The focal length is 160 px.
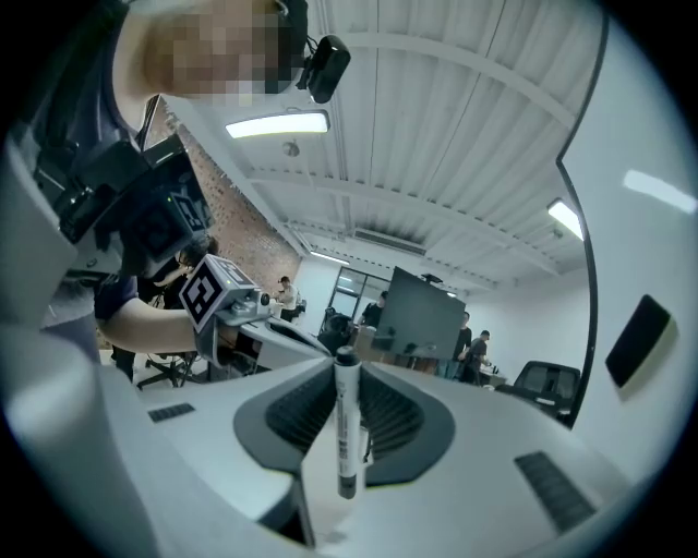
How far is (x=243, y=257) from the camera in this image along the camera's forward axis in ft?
9.879

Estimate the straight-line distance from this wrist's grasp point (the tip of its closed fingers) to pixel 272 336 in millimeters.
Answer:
100

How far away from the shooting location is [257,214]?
9.852ft

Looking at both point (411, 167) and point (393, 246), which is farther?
point (393, 246)

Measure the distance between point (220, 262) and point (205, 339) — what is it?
0.321 ft

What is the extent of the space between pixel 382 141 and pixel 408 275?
1.440 m

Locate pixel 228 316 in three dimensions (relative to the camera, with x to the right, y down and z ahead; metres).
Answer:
(-0.130, 0.043, 0.155)

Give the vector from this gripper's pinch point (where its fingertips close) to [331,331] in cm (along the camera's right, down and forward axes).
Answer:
(-13.9, 43.7, 132.9)

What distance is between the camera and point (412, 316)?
141.6 cm

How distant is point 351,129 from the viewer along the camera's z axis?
139.3cm

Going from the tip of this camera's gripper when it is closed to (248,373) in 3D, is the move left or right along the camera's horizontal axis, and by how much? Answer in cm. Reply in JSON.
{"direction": "left", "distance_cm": 11.2}

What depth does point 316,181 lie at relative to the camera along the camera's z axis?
2.234 metres

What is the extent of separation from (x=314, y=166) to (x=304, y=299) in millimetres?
3424

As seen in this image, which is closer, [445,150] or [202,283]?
[202,283]

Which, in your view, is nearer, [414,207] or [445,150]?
[445,150]

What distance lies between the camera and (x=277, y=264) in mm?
4315

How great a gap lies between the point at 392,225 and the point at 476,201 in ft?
4.931

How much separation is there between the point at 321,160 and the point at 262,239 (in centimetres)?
224.9

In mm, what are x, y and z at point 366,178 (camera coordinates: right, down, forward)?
(268, -1350, 2041)

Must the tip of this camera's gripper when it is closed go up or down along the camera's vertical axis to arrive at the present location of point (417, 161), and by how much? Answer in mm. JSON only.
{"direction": "up", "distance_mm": 1344}

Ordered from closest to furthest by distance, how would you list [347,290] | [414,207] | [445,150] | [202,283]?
[202,283], [445,150], [414,207], [347,290]

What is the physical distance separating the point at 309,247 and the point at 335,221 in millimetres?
1370

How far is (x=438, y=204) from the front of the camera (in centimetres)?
203.2

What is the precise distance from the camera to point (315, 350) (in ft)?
0.591

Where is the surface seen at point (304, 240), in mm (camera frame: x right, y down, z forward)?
(-1164, -1017, 4392)

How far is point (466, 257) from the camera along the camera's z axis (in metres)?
3.018

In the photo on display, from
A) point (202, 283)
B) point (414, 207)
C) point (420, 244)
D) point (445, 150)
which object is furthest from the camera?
point (420, 244)
